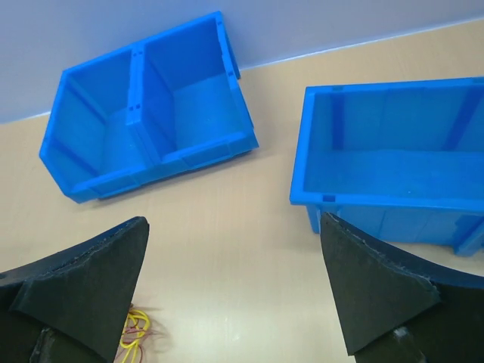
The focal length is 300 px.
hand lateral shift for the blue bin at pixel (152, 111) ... left: 13.3 centimetres
